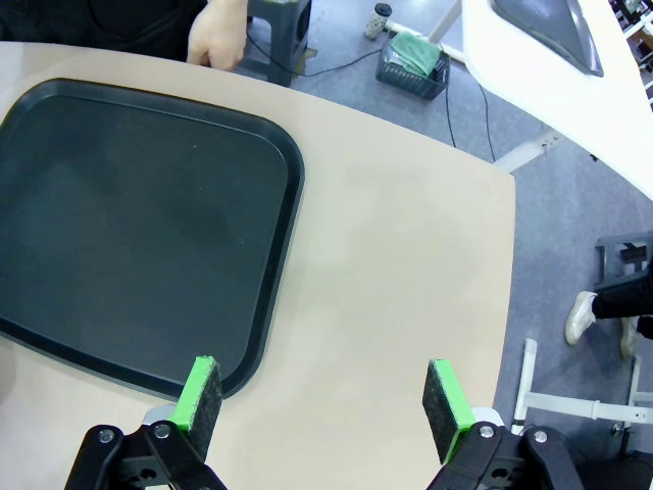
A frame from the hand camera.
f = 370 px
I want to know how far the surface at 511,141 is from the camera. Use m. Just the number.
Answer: 1.463
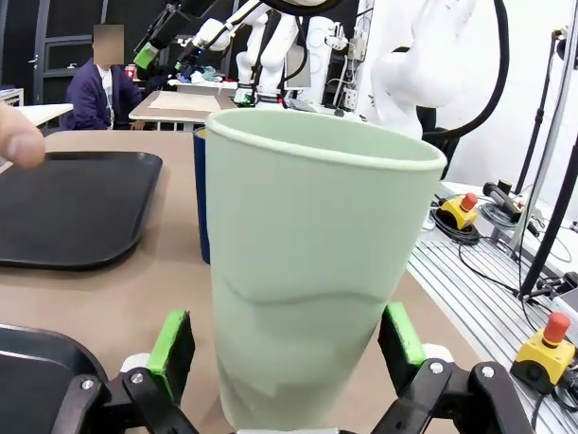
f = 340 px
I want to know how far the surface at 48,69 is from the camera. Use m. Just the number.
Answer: 3.369
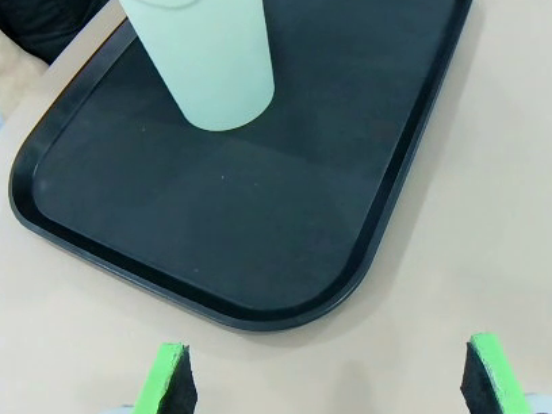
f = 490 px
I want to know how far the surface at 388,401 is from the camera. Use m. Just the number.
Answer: 0.220
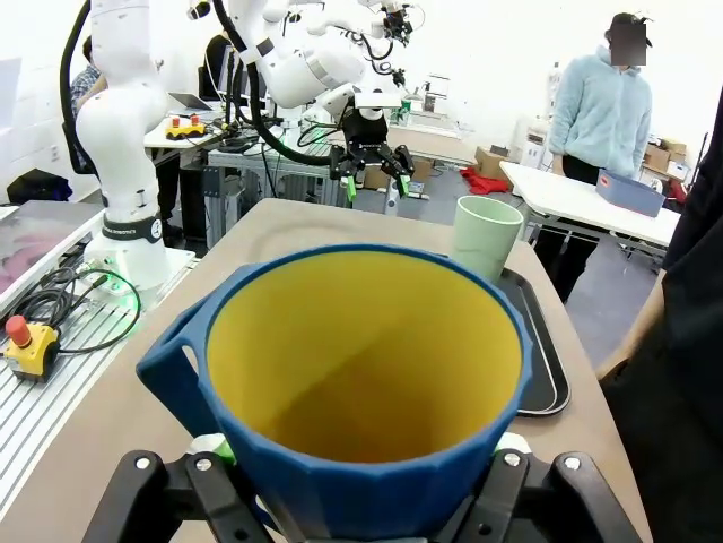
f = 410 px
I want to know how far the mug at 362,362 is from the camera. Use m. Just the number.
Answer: 0.137
